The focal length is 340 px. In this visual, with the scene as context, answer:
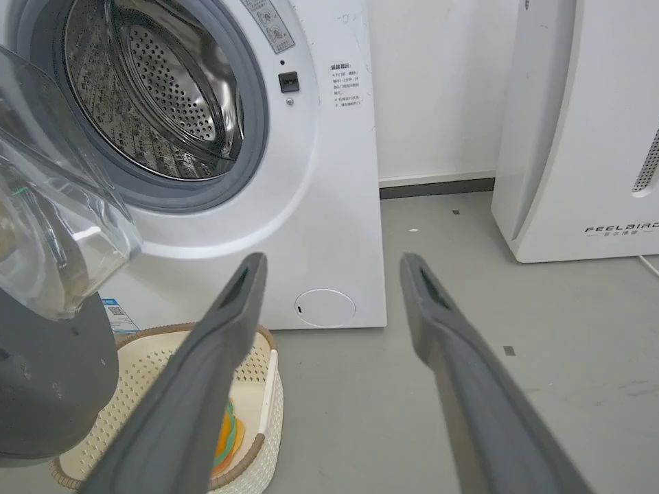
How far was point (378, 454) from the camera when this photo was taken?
0.512 metres

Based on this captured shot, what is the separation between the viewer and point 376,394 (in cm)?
58.8

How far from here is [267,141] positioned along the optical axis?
454mm

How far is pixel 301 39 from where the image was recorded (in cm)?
36.8

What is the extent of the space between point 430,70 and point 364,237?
56.0 centimetres

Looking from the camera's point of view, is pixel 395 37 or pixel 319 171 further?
pixel 395 37

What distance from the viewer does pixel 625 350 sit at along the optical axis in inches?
22.59

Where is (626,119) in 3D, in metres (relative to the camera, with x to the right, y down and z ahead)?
(0.468, -0.202, 0.516)

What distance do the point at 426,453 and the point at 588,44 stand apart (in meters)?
0.636

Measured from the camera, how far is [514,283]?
731 millimetres

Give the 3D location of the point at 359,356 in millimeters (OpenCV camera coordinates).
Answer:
(56, 209, 649)

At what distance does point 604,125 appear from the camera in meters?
0.528

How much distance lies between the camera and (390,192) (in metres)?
1.045

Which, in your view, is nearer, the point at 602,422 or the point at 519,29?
the point at 602,422

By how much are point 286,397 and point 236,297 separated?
0.570m

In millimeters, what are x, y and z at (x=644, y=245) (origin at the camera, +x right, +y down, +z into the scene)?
(655, -3, 685)

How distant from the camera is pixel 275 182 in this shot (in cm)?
48.9

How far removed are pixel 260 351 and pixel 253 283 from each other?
0.510 meters

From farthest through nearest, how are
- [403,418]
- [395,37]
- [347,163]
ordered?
[395,37] > [403,418] > [347,163]

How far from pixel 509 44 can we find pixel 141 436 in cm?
99.3

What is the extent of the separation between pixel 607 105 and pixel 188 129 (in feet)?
2.757

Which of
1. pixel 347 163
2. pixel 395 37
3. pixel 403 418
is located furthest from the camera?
pixel 395 37
